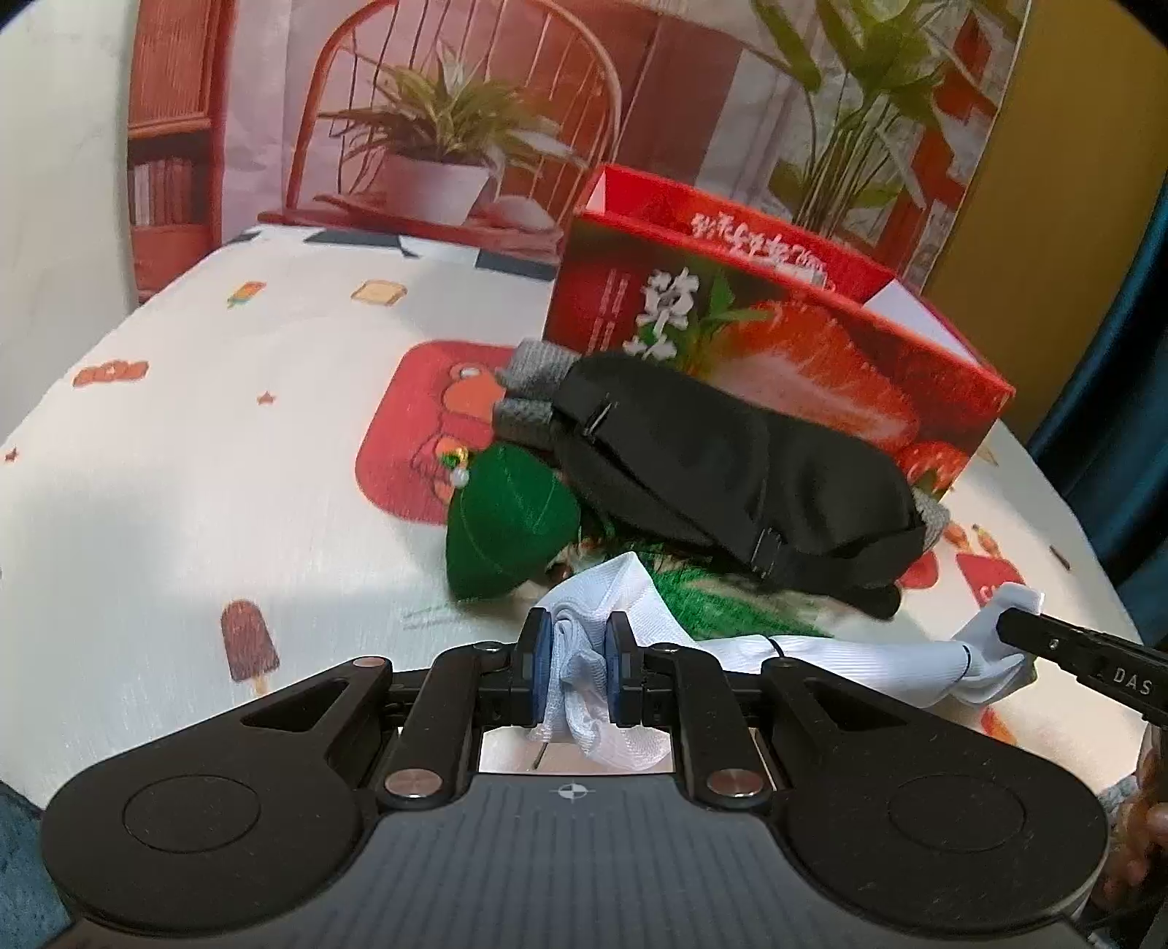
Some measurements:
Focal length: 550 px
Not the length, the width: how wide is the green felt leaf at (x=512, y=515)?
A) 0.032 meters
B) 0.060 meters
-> B
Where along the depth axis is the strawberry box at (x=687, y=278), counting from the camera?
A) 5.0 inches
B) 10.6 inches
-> B
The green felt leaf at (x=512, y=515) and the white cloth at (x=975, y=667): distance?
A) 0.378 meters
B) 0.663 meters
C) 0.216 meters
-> C
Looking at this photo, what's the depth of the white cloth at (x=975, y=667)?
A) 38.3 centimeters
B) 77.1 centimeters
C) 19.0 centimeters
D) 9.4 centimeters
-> C
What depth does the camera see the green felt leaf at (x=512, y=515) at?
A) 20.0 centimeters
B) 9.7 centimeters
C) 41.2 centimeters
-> A
